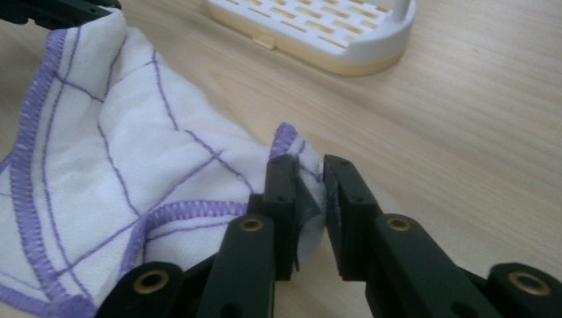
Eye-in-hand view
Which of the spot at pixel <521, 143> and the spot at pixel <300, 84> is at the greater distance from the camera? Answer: spot at pixel <300, 84>
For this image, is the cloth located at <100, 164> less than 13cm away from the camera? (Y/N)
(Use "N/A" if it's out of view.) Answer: N.
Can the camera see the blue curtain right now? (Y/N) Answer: N.
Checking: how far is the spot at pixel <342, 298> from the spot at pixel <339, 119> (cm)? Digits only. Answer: 9.4
